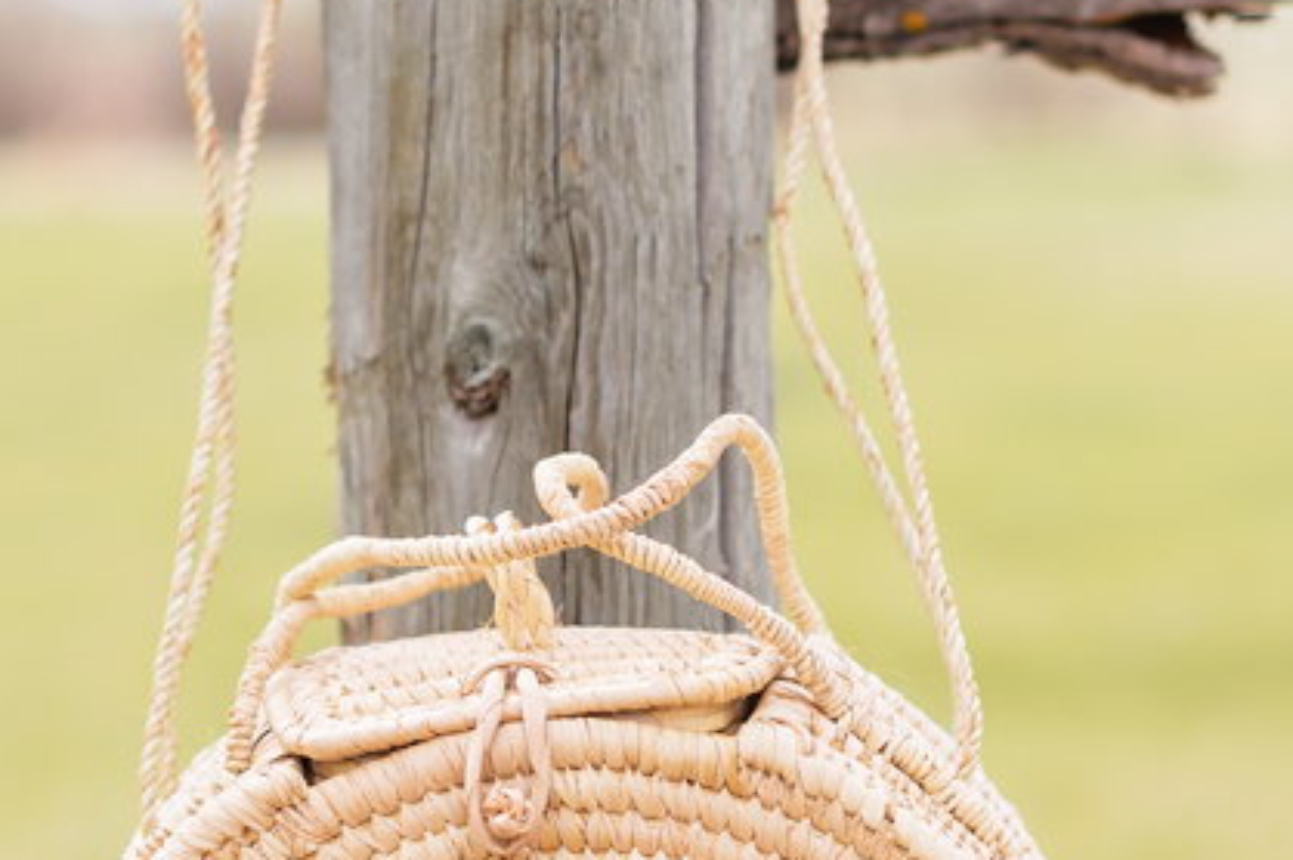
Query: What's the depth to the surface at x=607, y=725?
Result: Roughly 65.4 cm from the viewpoint.
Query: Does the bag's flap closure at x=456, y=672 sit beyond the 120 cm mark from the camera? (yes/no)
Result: no
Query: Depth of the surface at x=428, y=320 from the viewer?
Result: 76.0 cm or so.
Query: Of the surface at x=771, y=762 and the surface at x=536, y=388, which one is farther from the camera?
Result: Farther: the surface at x=536, y=388
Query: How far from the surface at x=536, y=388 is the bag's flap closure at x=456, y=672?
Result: Close to 10.3 cm.
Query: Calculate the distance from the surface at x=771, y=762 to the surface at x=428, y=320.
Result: Best guess: 16.6 cm.
